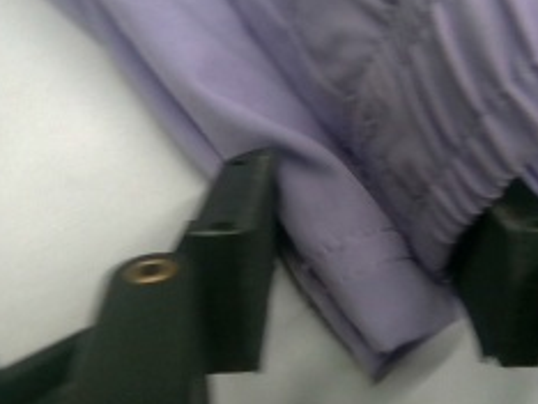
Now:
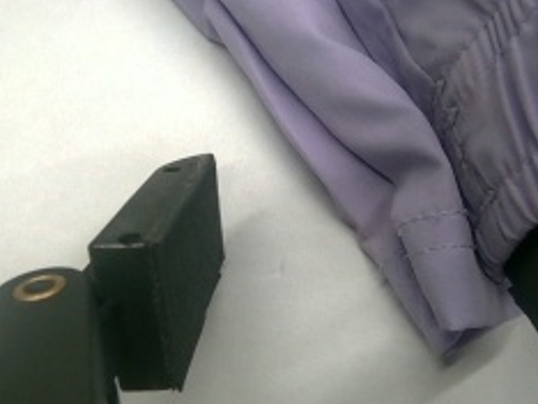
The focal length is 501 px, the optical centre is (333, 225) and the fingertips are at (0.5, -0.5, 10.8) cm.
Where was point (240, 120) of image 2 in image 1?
[153, 149]
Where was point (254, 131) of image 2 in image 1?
[168, 161]
